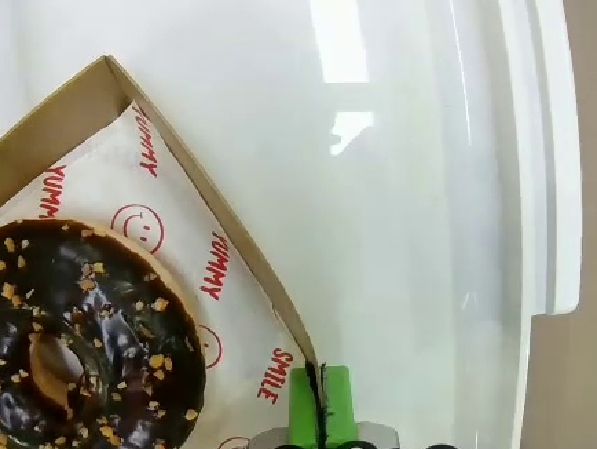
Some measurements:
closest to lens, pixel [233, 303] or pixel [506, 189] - Pixel [506, 189].
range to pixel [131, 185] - 5.9 inches.
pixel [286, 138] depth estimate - 5.8 inches.
